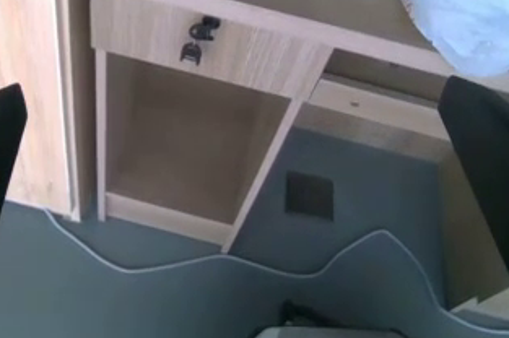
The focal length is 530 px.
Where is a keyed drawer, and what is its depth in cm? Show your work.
Position in the image: (254, 57)
Endpoints: (91, 17), (317, 73)
Apparent size = √((317 - 91)² + (73 - 17)²) = 233 px
True size ≈ 28.3 cm
Depth = focal length × true size / apparent size = 530 × 28.3 / 233 = 64.4 cm
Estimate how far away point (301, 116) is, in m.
1.301
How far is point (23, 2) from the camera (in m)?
0.632
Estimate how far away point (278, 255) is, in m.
1.144
